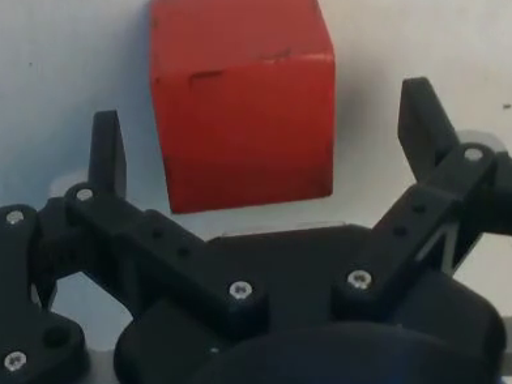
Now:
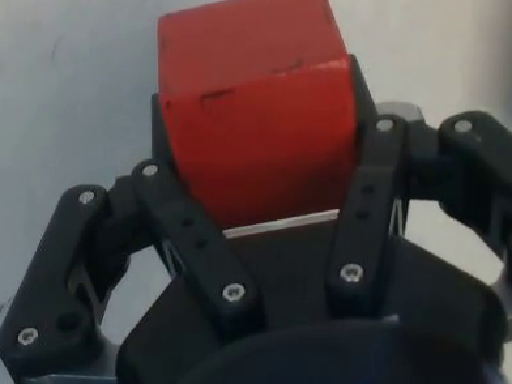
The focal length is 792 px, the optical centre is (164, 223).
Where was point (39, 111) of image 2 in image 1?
[129, 69]
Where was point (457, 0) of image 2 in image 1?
out of view
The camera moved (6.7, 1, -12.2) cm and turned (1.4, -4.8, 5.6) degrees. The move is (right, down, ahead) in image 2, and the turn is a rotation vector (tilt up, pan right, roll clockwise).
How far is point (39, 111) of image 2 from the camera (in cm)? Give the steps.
In image 1: (129, 69)
Lens distortion: small
Corrected for the turn = (129, 69) rotated by (-1.4, 4.8, -5.6) degrees = (181, 90)
Disparity in x = 181 − 39 = 142 px
Pixels from centre = 181 − 164 = 17 px
Depth = (focal length × move right − pixels from centre × move ahead) ÷ disparity = (792 × 6.7 − 17 × (-12.2)) ÷ 142 = (5306.4 − (-207.4)) ÷ 142 = 5513.8 ÷ 142 = 38.8 cm
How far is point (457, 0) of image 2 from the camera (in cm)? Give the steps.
In image 1: out of view, so can't triangulate
Depth by eye ≈ 35.4 cm
